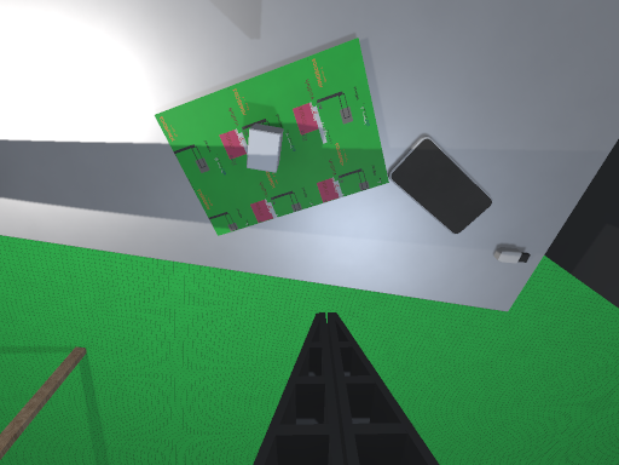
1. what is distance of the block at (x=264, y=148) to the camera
roughly 31.2 cm
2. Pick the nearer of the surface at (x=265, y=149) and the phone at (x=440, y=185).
the surface at (x=265, y=149)
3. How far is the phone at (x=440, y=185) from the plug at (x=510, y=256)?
roughly 15.9 cm
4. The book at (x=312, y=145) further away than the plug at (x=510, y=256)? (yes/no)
no
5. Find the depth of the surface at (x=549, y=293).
roughly 130.5 cm
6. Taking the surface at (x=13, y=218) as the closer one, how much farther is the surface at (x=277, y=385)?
roughly 114.4 cm
